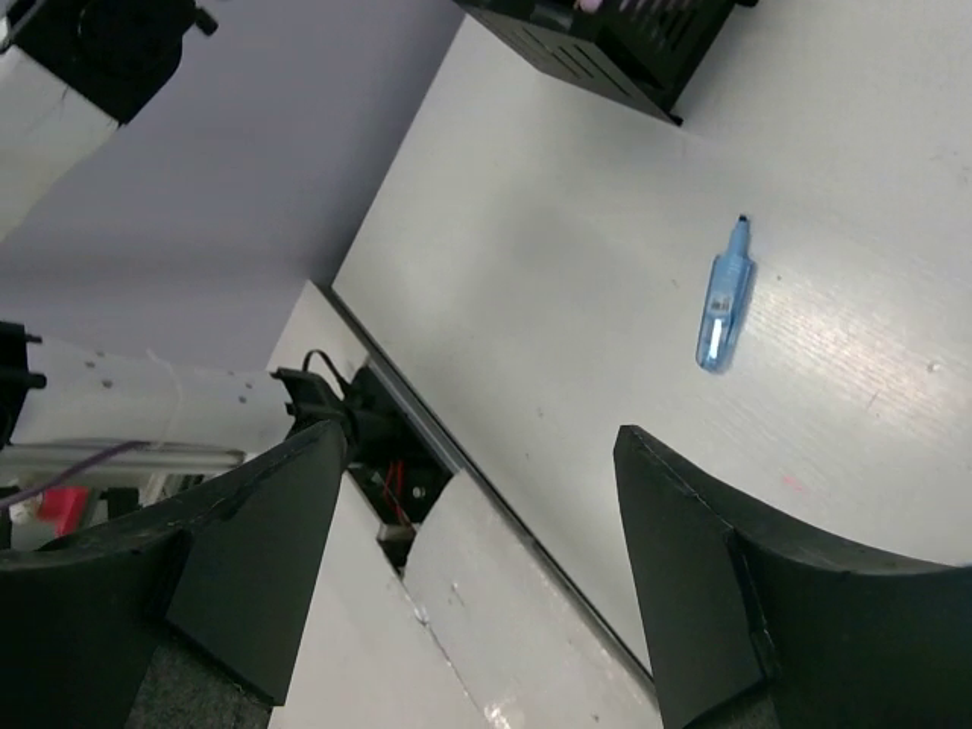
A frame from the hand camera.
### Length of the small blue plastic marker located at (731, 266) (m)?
0.114 m.

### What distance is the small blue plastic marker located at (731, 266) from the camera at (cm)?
42.1 cm.

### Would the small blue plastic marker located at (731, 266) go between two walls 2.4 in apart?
Yes.

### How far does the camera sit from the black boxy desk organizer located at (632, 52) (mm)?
420 mm.

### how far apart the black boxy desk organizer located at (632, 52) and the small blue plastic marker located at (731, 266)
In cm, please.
16.8 cm.

